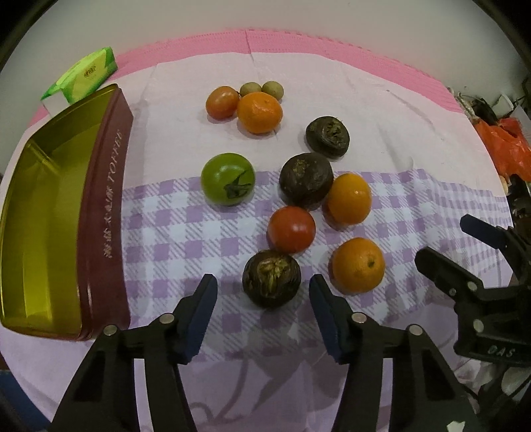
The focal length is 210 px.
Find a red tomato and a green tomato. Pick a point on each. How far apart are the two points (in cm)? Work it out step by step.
Red tomato: at (292, 227), depth ≈ 12.4 cm
Green tomato: at (227, 176), depth ≈ 12.6 cm
Gap across the image ≈ 5.1 cm
Depth gap = 12.6 − 12.4 = 0.2 cm
Total distance = √(gap across the image² + depth gap²) = √(5.1² + 0.2²) = 5.1 cm
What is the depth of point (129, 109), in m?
0.168
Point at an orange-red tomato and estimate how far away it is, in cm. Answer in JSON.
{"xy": [222, 102], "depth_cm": 16.2}
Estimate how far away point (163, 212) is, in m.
0.146
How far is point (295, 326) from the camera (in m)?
0.128
